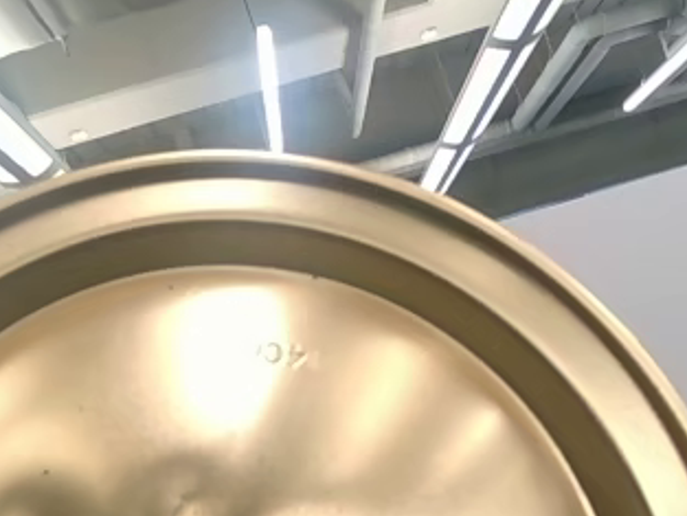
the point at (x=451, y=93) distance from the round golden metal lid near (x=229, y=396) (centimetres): 452
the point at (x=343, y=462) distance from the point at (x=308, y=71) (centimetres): 359
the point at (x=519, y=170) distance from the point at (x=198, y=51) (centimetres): 242
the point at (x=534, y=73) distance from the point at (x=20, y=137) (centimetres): 276
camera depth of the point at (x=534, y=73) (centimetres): 460
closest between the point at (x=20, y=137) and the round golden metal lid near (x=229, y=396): round golden metal lid near (x=229, y=396)
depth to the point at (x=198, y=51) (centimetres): 321
